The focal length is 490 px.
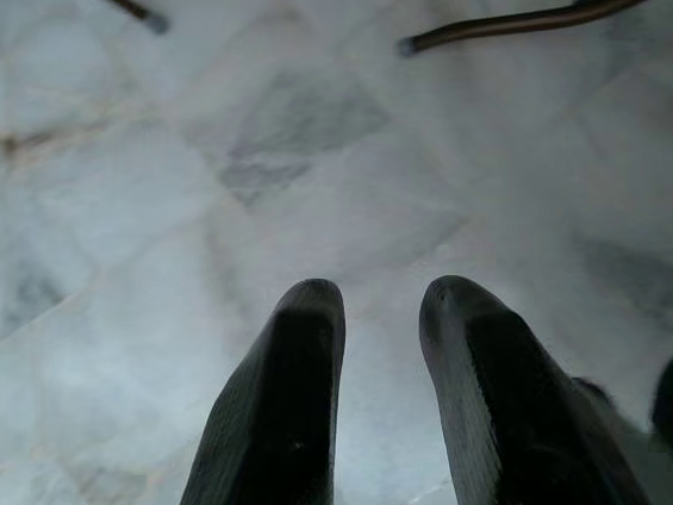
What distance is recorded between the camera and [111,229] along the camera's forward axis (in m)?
0.783

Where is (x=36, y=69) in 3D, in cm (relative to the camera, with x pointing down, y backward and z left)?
(-30.8, -82.0, 50.4)

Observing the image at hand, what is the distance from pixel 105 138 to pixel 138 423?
45.9cm

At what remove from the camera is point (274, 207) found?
0.720 meters

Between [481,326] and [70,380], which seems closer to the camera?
[481,326]

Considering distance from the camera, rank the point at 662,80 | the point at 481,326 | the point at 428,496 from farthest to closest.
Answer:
the point at 662,80, the point at 428,496, the point at 481,326

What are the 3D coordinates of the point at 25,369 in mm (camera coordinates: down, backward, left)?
(191, -784, 505)

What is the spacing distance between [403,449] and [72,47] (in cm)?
82.9

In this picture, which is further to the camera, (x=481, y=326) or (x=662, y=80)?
(x=662, y=80)

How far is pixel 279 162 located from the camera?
2.392 ft

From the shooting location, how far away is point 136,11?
755mm

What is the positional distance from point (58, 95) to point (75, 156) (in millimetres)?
109

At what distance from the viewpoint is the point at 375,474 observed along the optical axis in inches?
25.53

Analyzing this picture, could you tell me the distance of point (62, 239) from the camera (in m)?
0.795

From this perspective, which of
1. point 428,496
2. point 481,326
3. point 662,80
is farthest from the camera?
point 662,80

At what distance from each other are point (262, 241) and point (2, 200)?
0.464 m

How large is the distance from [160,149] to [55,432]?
0.481 metres

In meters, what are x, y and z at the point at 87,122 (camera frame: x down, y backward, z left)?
(-0.215, -0.802, 0.410)

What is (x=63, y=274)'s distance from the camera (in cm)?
79.0

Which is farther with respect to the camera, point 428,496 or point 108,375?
point 108,375

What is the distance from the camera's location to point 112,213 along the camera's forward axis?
784 mm

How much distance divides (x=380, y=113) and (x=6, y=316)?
689 millimetres

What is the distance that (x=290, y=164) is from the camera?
2.378ft
